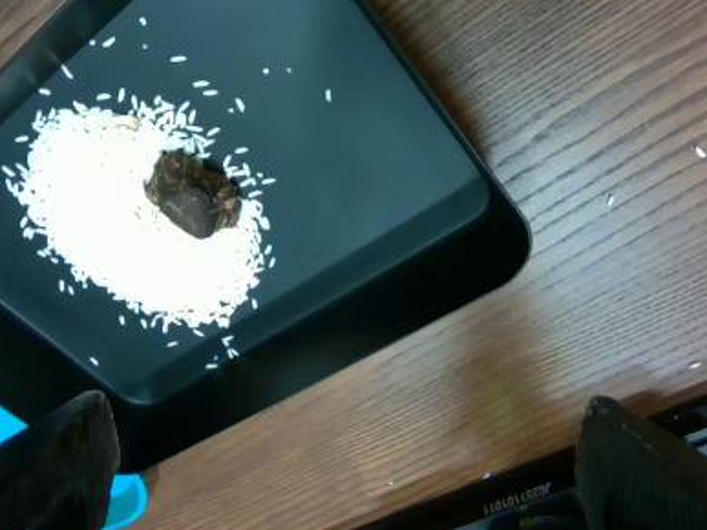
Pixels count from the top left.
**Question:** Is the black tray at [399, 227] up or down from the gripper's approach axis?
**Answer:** To aim directly at the black tray at [399, 227], the end effector must shift, in its own frame, down.

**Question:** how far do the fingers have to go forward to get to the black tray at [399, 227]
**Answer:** The black tray at [399, 227]: 18.3 centimetres.

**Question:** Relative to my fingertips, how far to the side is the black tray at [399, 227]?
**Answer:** Roughly 2.5 centimetres to the right for the black tray at [399, 227].

